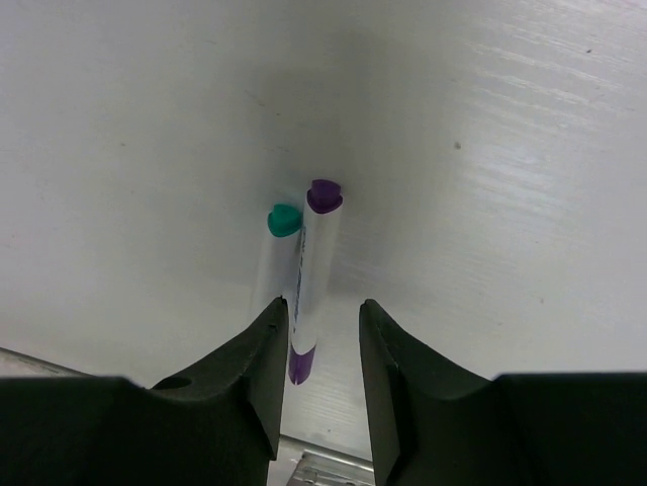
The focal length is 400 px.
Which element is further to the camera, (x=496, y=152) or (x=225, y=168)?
(x=225, y=168)

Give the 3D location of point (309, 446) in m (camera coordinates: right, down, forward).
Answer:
(-0.015, 0.140, 0.279)

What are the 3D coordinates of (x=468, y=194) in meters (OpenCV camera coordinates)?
(0.046, -0.018, 0.133)

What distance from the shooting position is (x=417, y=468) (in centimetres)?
6.5

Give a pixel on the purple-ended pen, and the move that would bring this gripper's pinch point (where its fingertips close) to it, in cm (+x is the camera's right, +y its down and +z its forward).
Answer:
[314,265], offset (-0.3, -1.5, 0.8)

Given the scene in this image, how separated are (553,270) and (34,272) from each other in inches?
9.72

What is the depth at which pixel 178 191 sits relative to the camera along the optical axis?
155 millimetres

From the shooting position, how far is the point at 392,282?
0.17 m

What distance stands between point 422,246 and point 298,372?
0.10 metres

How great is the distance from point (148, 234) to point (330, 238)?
84 millimetres

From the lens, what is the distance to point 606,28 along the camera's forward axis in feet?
0.32

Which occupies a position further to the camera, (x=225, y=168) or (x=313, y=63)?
(x=225, y=168)

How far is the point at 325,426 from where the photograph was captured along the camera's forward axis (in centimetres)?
25.8

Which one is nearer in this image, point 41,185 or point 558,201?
point 558,201

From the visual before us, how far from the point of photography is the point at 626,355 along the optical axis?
0.17 m

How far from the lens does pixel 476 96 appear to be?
113mm

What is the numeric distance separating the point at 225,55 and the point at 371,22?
0.145 ft

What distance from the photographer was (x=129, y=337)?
232mm

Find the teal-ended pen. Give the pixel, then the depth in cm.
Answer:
(275, 254), 15.8 cm
